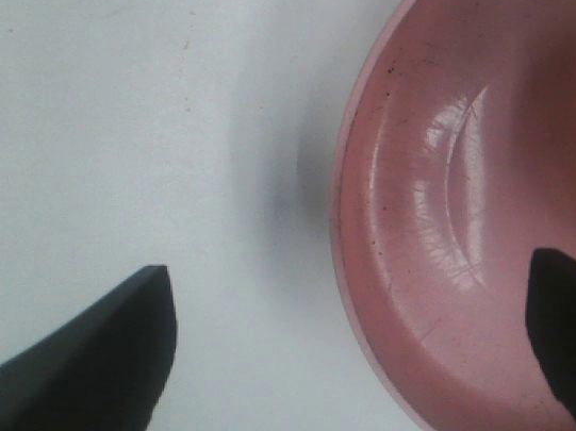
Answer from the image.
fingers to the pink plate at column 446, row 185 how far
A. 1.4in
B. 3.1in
B
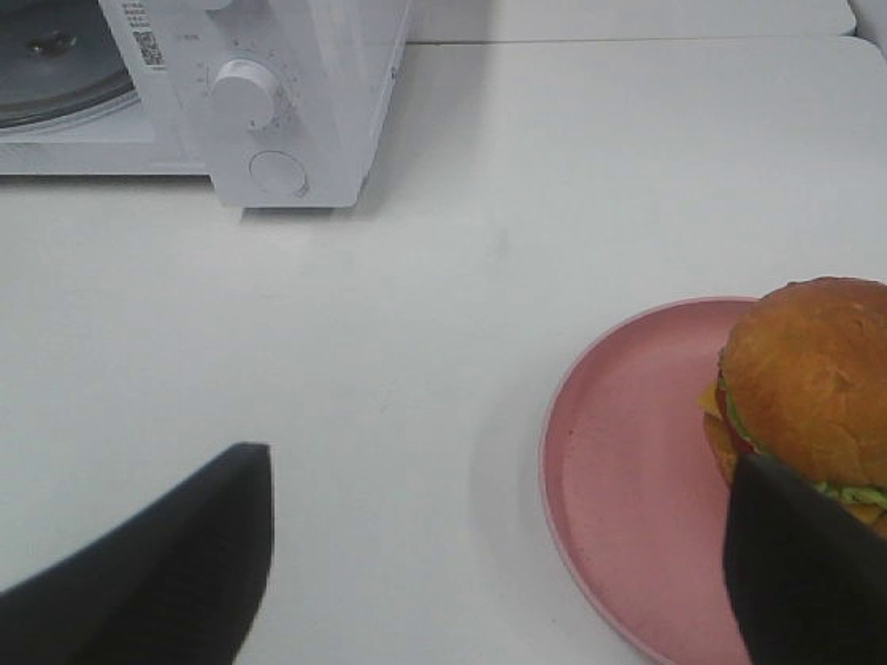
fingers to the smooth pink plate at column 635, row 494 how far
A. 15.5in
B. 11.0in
B
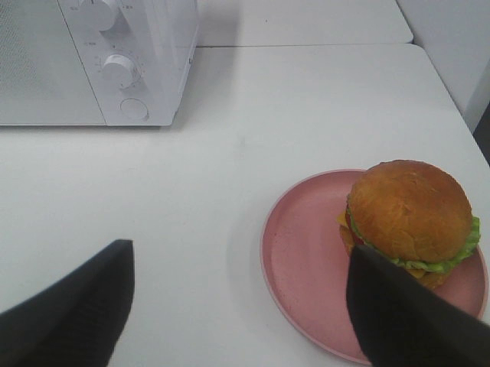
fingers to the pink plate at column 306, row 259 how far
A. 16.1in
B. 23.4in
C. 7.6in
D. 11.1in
D
